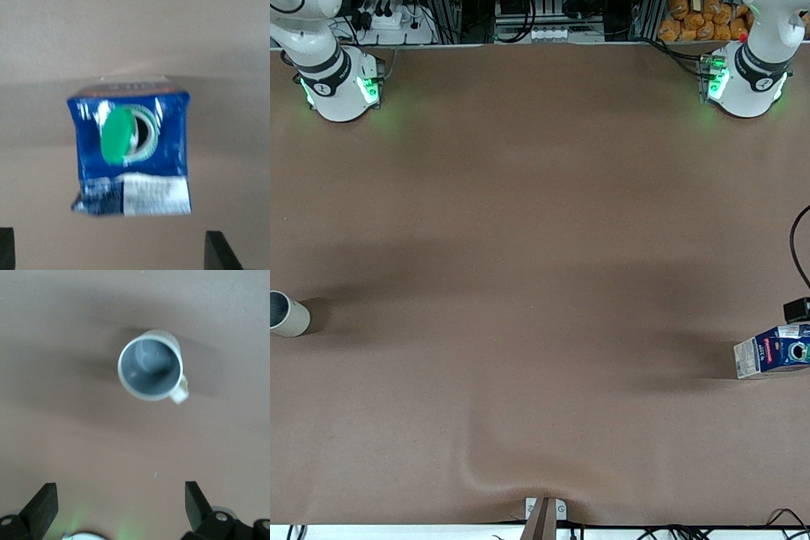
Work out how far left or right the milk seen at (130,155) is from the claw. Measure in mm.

10 mm right or so.

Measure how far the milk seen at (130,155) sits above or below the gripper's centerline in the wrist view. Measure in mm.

Looks like 43 mm up.

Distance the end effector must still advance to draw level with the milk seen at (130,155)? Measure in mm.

Approximately 25 mm.

